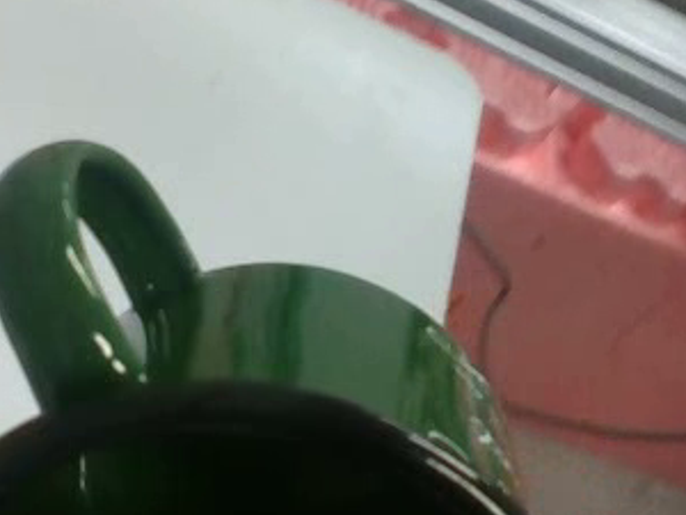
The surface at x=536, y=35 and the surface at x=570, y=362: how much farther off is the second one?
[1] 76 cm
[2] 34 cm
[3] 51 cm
2
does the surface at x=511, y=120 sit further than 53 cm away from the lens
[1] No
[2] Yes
2
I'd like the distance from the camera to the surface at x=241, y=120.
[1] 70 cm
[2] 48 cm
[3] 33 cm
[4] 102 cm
1
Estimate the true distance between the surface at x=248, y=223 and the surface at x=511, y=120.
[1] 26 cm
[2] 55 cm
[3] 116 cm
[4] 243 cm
2
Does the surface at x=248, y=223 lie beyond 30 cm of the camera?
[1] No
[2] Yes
2
